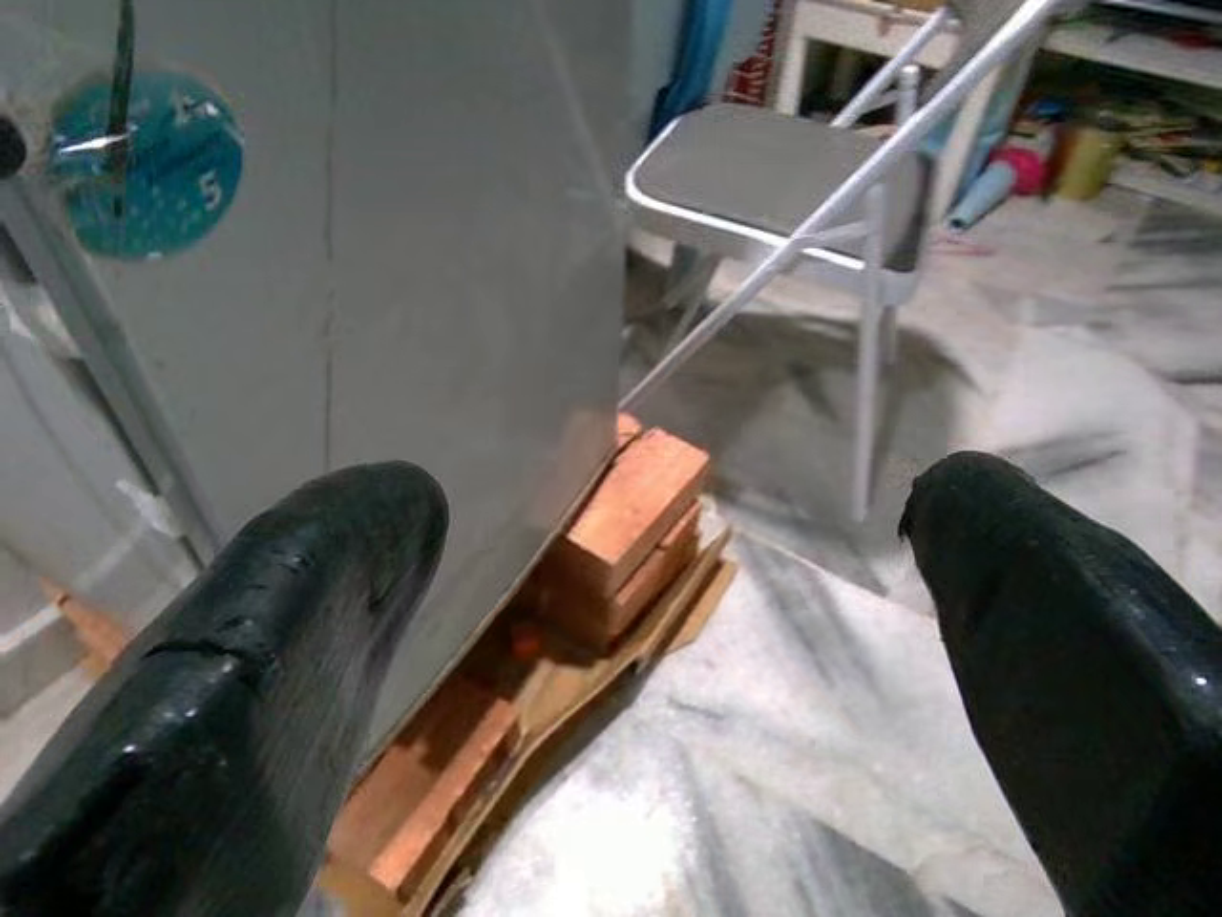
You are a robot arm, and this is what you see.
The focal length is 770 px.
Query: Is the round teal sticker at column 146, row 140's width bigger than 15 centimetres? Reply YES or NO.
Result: NO
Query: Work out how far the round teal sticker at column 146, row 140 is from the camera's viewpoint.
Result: Roughly 28.3 centimetres from the viewpoint.
